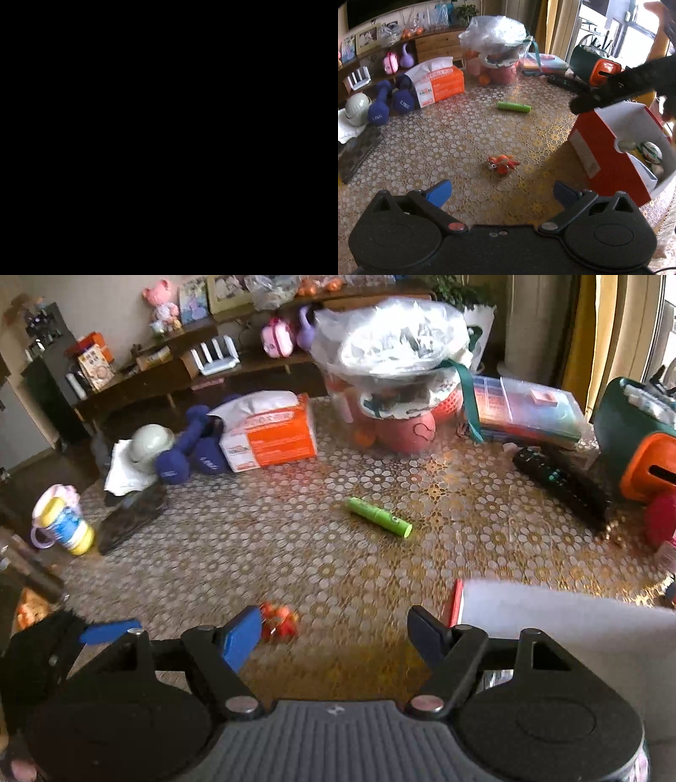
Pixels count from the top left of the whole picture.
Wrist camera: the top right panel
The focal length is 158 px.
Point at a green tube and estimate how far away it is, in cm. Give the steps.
Location: (514, 107)
Edges: (496, 104), (530, 109)
Span in the image = √((530 - 496)² + (109 - 104)²) = 34 px
Real span ≈ 8.4 cm
Depth = focal length × real span / span in the image = 158 × 8.4 / 34 = 39.0 cm
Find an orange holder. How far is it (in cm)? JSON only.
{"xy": [604, 72], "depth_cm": 46.8}
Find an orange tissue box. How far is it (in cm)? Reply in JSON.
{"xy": [439, 85], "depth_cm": 34.4}
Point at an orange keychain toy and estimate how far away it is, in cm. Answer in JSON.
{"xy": [502, 164], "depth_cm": 26.2}
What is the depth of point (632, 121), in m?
0.356
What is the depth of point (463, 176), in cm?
25.9
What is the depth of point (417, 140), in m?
0.297
